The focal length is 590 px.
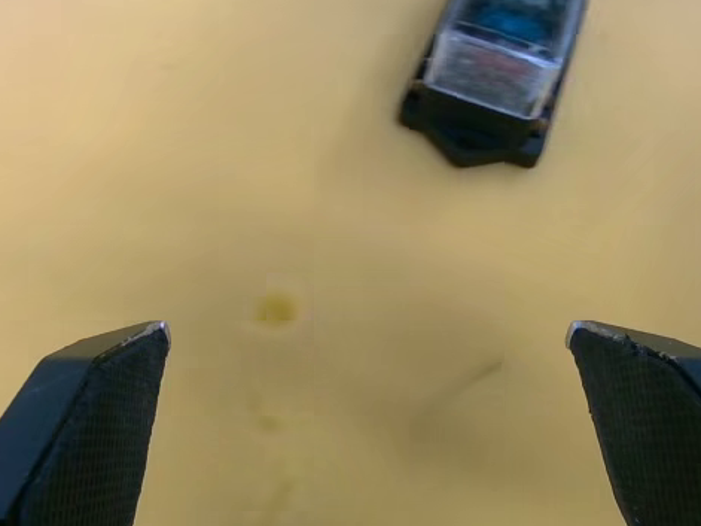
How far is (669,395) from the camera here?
0.252 ft

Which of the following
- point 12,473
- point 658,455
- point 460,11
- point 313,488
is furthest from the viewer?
point 460,11

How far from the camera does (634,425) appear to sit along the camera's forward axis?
85 millimetres

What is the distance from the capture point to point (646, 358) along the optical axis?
0.08m

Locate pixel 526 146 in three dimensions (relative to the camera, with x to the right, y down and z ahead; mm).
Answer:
(59, -39, 206)

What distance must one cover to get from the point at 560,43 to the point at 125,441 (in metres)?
0.19

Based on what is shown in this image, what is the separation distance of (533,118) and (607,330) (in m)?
0.12

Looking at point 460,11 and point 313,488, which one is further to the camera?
point 460,11

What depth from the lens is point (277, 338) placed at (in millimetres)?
166

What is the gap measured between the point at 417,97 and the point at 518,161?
0.04 metres

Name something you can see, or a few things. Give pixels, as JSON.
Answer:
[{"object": "clear cover", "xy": [505, 43]}]

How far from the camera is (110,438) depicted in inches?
2.89

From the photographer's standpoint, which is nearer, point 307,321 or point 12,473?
point 12,473

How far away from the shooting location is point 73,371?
0.07 m

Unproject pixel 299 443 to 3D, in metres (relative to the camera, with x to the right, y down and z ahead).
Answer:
(-0.013, 0.045, 0.146)

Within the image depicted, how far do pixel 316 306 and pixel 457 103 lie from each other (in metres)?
0.08

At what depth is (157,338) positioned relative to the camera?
9.6 cm

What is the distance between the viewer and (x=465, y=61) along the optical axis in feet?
0.65
